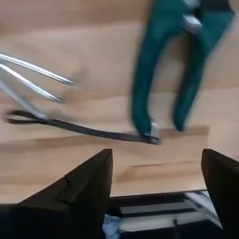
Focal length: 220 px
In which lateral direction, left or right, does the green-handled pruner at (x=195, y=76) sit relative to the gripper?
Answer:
right
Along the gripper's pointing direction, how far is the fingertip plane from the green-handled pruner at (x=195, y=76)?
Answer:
5.2 cm
